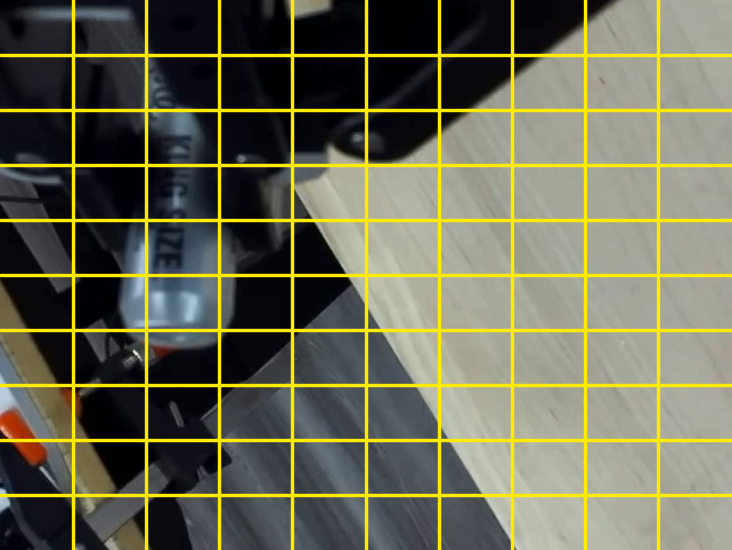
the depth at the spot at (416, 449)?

1.463 m.

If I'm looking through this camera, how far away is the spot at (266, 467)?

1.650 m.

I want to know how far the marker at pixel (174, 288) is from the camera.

0.152 m.

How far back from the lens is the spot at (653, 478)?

0.311 m.

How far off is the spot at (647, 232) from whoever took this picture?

0.276 m.

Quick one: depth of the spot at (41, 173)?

0.130 m.

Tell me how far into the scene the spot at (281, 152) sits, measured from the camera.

0.126 m.

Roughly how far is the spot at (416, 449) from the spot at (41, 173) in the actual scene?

1.381 m.

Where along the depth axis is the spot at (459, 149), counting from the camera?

0.292 m.

